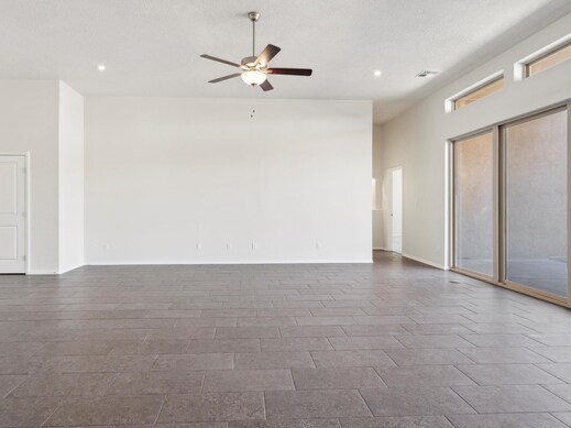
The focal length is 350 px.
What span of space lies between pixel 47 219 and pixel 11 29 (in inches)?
125

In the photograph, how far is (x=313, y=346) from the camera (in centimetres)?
305

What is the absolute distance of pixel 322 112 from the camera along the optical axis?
24.4 ft

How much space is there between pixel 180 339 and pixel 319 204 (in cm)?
483

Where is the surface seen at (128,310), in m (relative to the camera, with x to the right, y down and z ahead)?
(-1.83, 1.12, 3.94)

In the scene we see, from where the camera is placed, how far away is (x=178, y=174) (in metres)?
7.09

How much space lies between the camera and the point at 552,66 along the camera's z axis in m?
4.44

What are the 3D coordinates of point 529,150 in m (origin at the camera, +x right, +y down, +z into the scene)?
(3.38, -0.89, 5.02)

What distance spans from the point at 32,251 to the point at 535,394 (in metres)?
7.13

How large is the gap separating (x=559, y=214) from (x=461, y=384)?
3.22 metres

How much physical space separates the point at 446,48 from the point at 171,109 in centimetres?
508

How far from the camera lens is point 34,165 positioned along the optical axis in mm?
5939

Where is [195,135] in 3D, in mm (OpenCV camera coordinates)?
(-1899, -1638, 7126)

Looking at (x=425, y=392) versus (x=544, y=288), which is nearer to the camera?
(x=425, y=392)

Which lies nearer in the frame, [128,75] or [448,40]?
[448,40]

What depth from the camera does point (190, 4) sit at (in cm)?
371

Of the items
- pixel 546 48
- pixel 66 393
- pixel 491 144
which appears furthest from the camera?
pixel 491 144

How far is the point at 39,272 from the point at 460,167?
7880 mm

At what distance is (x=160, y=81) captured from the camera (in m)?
6.10

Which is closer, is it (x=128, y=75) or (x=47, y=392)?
(x=47, y=392)

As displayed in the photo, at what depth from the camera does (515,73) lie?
5.02 m

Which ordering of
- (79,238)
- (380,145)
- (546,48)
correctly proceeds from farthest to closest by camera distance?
1. (380,145)
2. (79,238)
3. (546,48)

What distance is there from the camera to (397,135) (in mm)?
9001
